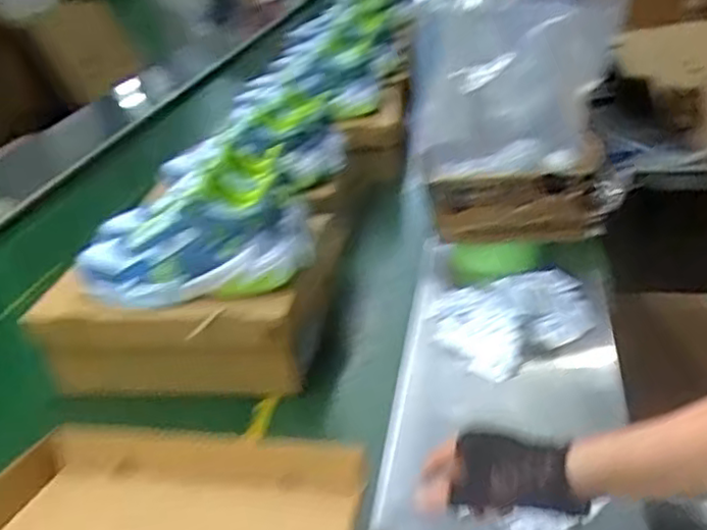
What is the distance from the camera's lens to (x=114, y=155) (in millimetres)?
1638

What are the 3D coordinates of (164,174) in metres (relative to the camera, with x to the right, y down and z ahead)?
(-0.301, -0.144, 1.102)

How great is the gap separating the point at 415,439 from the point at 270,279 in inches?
9.48

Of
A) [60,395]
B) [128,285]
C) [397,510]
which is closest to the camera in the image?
[397,510]

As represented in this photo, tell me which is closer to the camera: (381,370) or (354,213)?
(381,370)

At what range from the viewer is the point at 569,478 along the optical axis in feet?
1.506

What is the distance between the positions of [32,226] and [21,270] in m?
0.089

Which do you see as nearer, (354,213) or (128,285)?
(128,285)

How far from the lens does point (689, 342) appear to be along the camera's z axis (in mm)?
1086

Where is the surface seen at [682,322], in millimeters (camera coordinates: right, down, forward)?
(533, 93, 1091)

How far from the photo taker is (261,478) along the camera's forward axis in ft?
2.076

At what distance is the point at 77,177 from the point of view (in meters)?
1.520

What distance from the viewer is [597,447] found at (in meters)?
0.457

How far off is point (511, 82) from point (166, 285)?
58.1cm

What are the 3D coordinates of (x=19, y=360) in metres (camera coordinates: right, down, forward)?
(-0.407, 0.117, 0.849)

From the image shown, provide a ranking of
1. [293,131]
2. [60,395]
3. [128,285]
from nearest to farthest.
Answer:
[128,285]
[60,395]
[293,131]

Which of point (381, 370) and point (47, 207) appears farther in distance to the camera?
point (47, 207)

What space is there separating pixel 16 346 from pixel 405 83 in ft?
3.399

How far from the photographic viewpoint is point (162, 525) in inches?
23.04

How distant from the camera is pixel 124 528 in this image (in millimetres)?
576

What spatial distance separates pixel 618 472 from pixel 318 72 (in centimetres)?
107.9

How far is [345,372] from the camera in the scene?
2.770ft

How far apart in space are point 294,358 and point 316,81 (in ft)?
2.359
